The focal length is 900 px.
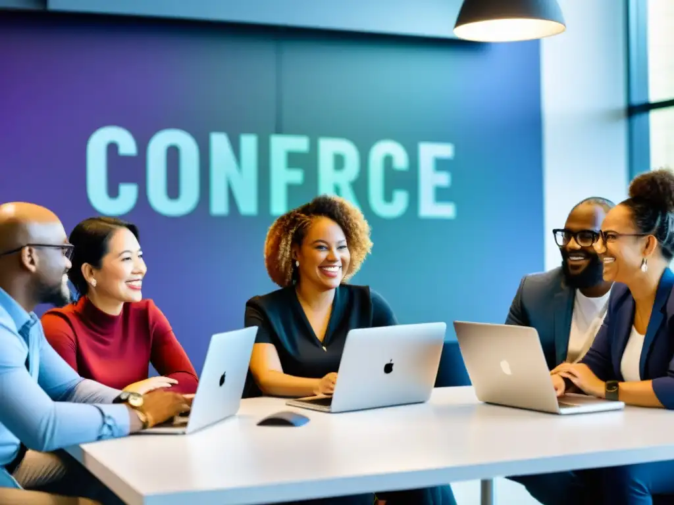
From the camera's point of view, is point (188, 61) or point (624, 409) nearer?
point (624, 409)

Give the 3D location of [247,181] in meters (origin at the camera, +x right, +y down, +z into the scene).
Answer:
(-0.54, -0.43, 5.41)

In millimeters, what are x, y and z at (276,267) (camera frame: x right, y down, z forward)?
(-249, 63, 3676)

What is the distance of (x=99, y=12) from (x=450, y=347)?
9.25 ft

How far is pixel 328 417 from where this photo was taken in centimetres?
266

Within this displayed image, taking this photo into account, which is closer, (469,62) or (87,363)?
(87,363)

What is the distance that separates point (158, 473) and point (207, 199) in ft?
11.5

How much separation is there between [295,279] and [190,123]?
197 centimetres

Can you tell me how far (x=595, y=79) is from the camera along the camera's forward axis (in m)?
6.37

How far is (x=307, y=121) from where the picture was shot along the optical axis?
5.56m

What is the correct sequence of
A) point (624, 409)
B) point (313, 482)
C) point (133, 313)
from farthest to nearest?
point (133, 313) > point (624, 409) > point (313, 482)

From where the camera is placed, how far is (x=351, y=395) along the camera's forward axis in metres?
2.73

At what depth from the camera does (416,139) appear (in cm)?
581

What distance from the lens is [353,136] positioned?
5672 millimetres

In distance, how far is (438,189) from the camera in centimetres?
588

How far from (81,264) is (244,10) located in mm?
2441

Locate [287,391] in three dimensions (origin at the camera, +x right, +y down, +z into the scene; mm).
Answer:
(-170, 482, 3111)

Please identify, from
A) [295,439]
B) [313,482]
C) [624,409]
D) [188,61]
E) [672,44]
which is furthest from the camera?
[672,44]

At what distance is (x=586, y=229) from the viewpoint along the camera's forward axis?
142 inches

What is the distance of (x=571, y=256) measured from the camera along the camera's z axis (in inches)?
142

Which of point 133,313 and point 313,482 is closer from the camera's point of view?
point 313,482

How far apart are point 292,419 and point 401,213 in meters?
3.39

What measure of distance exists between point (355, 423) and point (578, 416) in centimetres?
66
